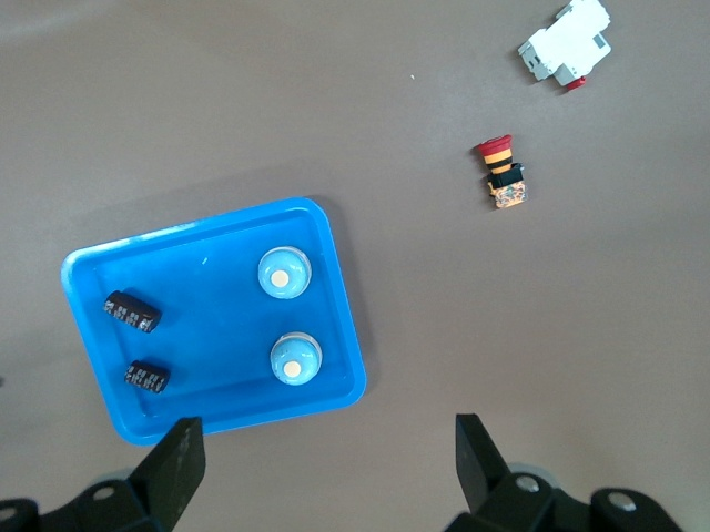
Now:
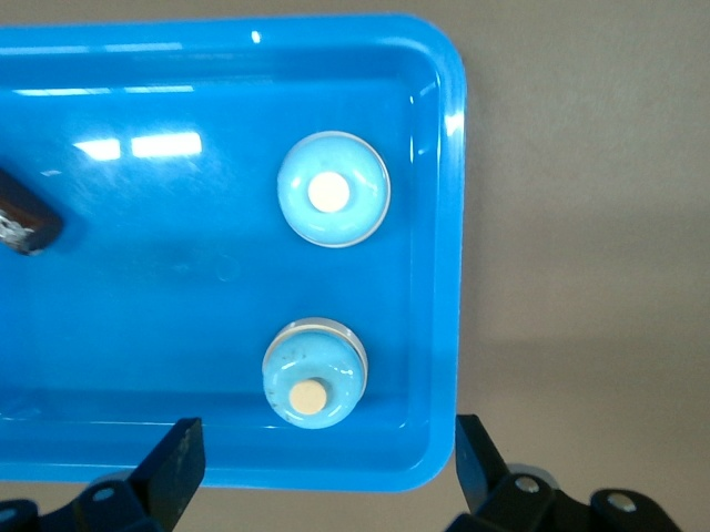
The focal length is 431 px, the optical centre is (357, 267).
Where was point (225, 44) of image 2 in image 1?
[222, 224]
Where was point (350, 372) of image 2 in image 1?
[309, 355]
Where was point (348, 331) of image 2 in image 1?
[307, 335]
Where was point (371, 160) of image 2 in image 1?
[295, 257]
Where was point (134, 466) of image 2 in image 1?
[220, 422]
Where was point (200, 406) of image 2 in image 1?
[245, 388]
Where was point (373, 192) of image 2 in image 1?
[300, 271]
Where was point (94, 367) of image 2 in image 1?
[189, 380]
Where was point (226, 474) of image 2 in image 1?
[264, 416]
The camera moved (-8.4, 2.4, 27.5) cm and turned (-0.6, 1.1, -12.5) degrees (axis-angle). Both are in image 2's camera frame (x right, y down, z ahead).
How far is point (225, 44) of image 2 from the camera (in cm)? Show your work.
Match in image 1: (222, 224)
Lens distortion: small
With the camera's turn undone = (222, 224) rotated by (0.6, -1.1, 12.5) degrees = (226, 190)
Disparity in y = 190 - 44 = 146 px
Pixels from centre = 190 - 267 = -77 px
Depth = (focal length × move down - pixels from centre × move ahead) / disparity = (431 × 2.4 - (-77) × 27.5) / 146 = (1034.4 - (-2117.5)) / 146 = 3151.9 / 146 = 21.6 cm
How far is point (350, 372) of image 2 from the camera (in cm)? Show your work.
Match in image 1: (309, 355)
Lens distortion: small
With the camera's turn undone = (309, 355) rotated by (0.6, -1.1, 12.5) degrees = (283, 337)
Disparity in x = 283 - 350 = -67 px
Pixels from centre = 283 - 357 = -74 px
Depth = (focal length × move right - pixels from centre × move ahead) / disparity = (431 × (-8.4) - (-74) × 27.5) / (-67) = (-3620.4 - (-2035)) / (-67) = -1585.4 / (-67) = 23.7 cm
